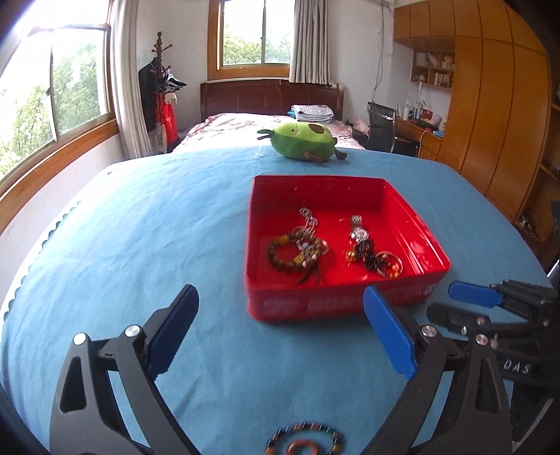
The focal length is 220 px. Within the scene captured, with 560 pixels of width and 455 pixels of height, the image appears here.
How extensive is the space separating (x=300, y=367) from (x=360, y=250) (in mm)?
185

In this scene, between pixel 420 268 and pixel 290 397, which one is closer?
pixel 290 397

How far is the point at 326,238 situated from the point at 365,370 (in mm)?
210

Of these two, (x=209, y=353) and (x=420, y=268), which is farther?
(x=420, y=268)

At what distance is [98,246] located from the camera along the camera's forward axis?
0.296 metres

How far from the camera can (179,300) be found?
9.2cm

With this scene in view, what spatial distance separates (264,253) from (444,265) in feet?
0.819

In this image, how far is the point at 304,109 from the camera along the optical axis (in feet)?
6.806

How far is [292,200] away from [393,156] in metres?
0.541

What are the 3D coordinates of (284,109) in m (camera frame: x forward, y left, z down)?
(2.350, -0.047, -1.472)

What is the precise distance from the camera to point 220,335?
210 mm

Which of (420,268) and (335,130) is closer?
(420,268)

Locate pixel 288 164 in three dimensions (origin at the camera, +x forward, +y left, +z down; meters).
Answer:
(0.554, -0.019, -0.175)

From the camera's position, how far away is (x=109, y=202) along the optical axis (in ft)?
1.351

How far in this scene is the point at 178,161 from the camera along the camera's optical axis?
0.589 m

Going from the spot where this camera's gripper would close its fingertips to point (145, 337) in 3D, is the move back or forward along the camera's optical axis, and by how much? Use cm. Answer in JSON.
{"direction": "back", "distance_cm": 6.7}

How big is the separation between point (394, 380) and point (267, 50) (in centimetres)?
298.3

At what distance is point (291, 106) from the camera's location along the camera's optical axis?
233.0 cm

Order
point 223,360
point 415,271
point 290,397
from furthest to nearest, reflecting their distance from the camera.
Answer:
point 415,271
point 223,360
point 290,397

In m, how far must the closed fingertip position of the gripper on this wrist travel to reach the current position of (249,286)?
0.070

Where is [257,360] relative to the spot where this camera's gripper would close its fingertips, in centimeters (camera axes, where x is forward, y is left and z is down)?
(6.1, 2.4, 9.7)

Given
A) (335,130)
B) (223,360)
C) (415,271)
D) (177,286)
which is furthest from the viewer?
(335,130)

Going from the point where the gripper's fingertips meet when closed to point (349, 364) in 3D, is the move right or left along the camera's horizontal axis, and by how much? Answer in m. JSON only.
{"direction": "right", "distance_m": 0.072}

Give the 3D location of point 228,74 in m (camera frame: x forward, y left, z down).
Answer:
(2.062, 0.639, -1.889)

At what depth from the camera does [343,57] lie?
6.567 ft

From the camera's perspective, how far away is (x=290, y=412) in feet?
0.490

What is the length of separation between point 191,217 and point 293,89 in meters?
2.505
